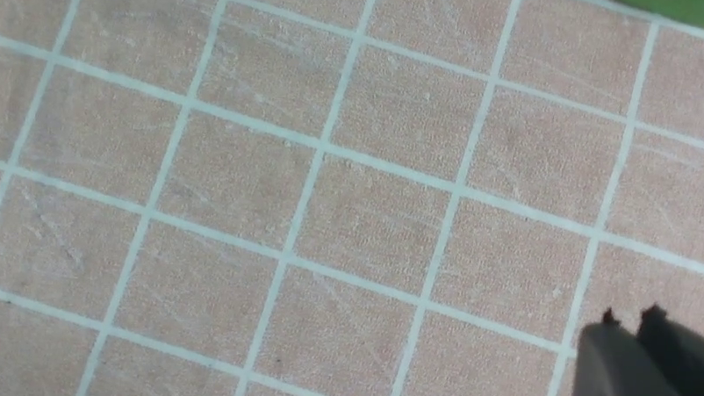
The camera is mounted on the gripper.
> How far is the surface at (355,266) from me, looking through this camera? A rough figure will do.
0.26 m
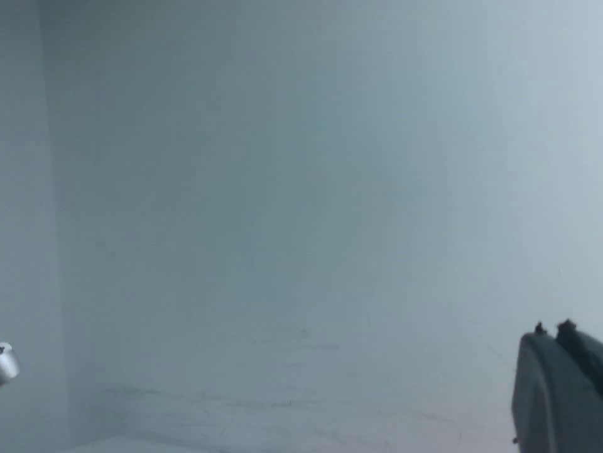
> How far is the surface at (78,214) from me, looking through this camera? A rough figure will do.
0.95 m
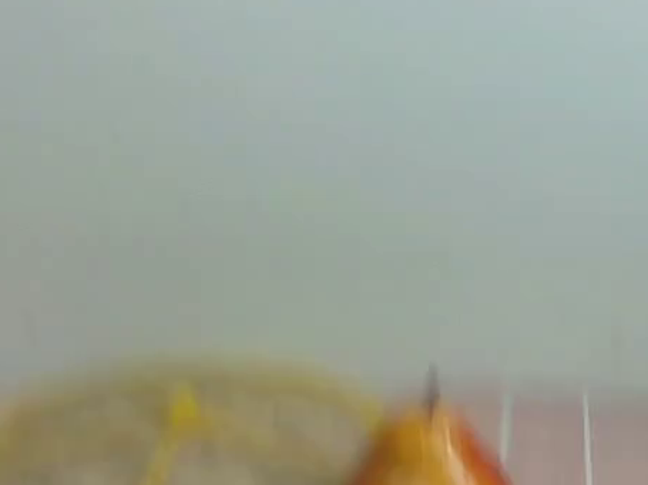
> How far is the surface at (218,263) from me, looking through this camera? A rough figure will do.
0.70 m
